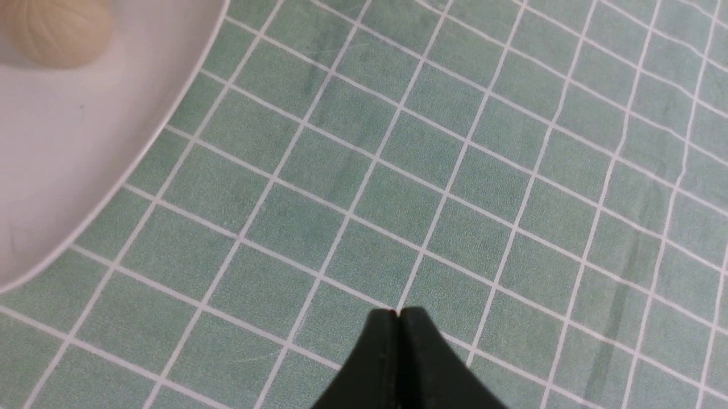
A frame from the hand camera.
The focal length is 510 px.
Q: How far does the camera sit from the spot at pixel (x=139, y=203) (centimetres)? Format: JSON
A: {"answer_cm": 28.2}
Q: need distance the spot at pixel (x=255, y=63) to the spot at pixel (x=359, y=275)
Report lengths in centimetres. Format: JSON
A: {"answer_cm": 14.6}
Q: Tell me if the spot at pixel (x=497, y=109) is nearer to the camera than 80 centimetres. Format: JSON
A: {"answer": true}
